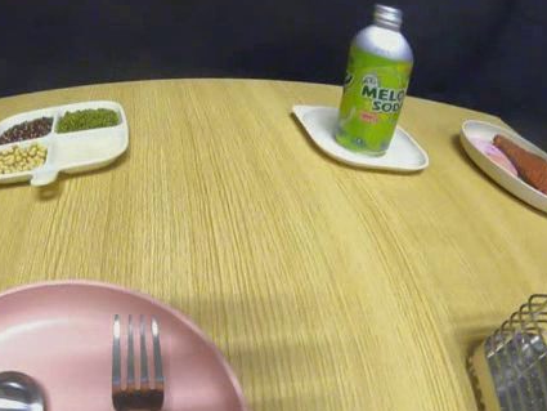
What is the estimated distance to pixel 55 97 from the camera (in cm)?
54.3

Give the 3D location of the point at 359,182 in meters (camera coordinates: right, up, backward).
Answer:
(0.086, 0.030, -0.416)

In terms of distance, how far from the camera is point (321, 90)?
635mm

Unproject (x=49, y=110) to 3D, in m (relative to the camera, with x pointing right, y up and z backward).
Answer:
(-0.253, 0.149, -0.454)

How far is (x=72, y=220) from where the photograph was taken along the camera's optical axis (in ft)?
1.03

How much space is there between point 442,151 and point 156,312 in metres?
0.44

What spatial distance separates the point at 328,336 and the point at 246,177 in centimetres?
19.3

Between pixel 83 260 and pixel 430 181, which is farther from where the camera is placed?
pixel 430 181

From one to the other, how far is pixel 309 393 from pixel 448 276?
0.17 m

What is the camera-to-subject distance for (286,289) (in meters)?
0.28

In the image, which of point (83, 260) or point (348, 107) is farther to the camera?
point (348, 107)

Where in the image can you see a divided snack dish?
(53, 142)

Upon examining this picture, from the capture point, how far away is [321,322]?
0.27 meters

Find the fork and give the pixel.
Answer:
(138,375)

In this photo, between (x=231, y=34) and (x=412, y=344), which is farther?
(x=231, y=34)

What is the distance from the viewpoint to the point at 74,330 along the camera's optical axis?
0.714ft

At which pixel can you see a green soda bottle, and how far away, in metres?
(375,85), 0.391 metres

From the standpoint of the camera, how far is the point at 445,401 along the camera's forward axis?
0.753 ft

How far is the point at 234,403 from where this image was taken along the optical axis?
0.18 m

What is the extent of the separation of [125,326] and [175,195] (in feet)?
0.55
